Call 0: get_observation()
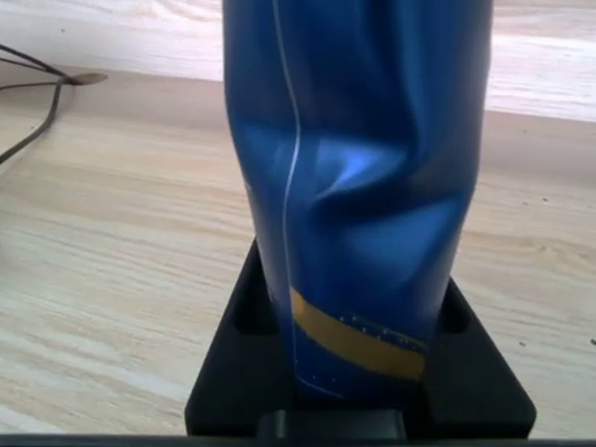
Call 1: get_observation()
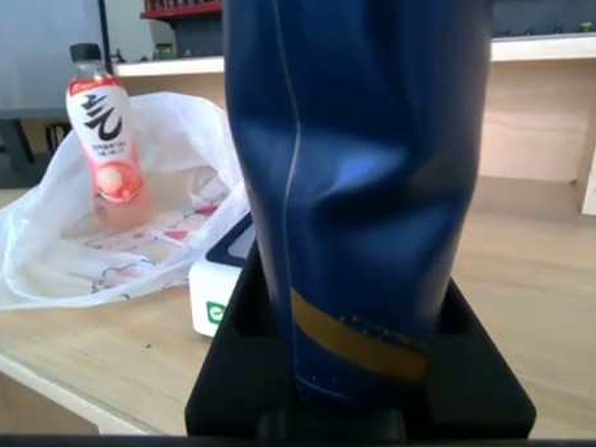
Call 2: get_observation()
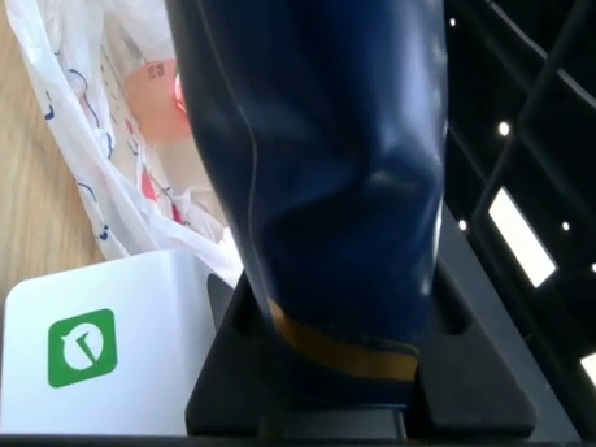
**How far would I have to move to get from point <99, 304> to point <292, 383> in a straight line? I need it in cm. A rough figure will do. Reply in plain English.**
roughly 8 cm

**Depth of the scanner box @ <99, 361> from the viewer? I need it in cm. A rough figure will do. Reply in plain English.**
The scanner box @ <99, 361> sits about 12 cm away.

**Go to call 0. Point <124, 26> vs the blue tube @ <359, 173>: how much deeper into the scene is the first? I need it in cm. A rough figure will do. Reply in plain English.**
By about 47 cm.

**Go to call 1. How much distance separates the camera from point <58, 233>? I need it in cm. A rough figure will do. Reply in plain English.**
49 cm, roughly.

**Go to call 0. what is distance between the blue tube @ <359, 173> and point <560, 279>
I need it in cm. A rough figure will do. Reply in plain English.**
Around 23 cm, point to point.

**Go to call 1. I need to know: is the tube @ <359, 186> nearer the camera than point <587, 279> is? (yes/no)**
yes

